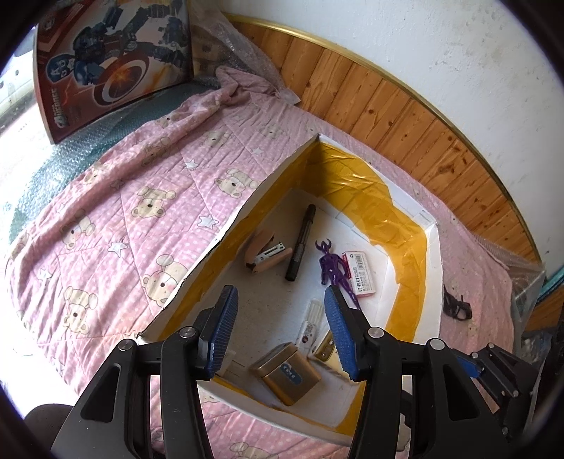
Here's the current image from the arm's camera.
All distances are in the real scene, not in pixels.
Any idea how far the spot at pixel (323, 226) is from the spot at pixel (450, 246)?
432 mm.
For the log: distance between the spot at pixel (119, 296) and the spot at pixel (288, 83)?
664 mm.
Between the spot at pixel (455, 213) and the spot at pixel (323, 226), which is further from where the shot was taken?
The spot at pixel (455, 213).
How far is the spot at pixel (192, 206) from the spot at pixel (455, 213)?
801 mm.
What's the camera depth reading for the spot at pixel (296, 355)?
185 mm.
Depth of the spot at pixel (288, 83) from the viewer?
541 mm.
